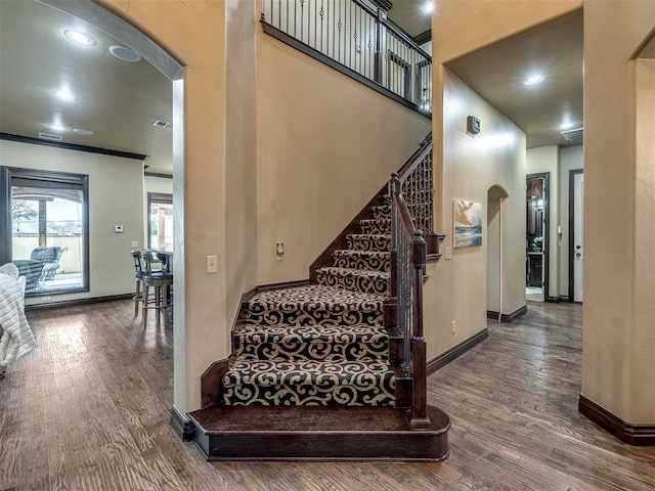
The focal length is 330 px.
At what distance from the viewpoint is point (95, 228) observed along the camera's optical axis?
21.7 ft

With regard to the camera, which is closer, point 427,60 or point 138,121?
point 138,121

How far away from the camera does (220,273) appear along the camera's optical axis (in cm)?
240

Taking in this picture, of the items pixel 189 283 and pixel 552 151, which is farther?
pixel 552 151

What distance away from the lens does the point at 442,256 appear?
3.50 m

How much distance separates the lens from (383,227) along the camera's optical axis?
445cm

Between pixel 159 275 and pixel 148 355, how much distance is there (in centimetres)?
149

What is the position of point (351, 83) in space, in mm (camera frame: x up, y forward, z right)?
(2290, 4680, 340)

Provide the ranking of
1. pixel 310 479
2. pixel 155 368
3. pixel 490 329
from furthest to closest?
pixel 490 329 → pixel 155 368 → pixel 310 479

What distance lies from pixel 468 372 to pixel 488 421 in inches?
35.6

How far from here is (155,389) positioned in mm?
3021

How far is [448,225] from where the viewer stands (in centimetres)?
356

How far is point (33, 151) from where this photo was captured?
5.95 metres

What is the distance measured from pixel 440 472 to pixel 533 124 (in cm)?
519

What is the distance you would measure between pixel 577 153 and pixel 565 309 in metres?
2.97

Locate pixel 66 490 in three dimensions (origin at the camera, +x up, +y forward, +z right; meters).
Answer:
(-1.36, 1.83, -1.45)

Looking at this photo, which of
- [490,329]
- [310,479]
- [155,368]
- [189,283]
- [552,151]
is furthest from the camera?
[552,151]

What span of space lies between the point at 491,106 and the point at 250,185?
3.40 metres

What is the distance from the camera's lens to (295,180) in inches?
155

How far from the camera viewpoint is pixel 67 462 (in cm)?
206

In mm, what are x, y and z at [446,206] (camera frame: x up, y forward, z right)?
(417, 3510, 1263)

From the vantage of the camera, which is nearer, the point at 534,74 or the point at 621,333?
the point at 621,333

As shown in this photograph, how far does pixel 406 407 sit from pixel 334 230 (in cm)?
251
